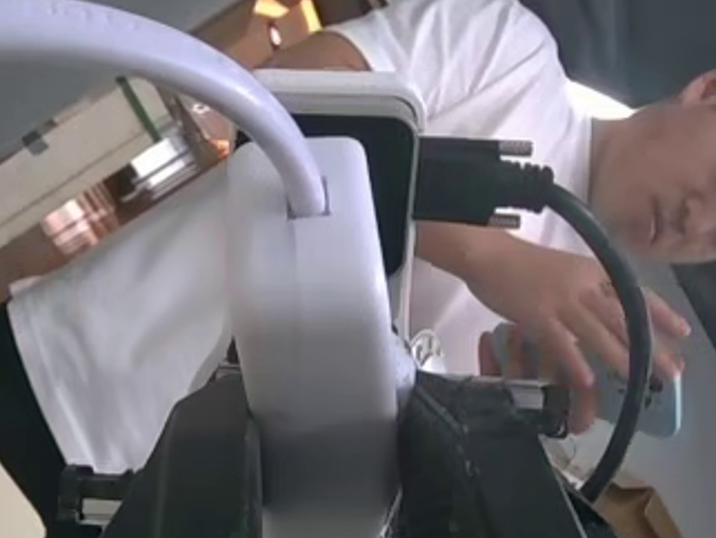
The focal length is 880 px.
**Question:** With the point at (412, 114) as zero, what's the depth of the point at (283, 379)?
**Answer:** Estimated -8.9 centimeters.

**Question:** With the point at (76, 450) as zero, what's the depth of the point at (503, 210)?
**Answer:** Estimated -57.6 centimeters.

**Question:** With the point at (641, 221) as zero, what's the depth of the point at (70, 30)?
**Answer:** Estimated -77.7 centimeters.

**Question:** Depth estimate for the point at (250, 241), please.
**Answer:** 8.3 centimeters or so.

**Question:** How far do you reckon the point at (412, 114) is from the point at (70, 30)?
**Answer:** I get 11.2 centimeters.

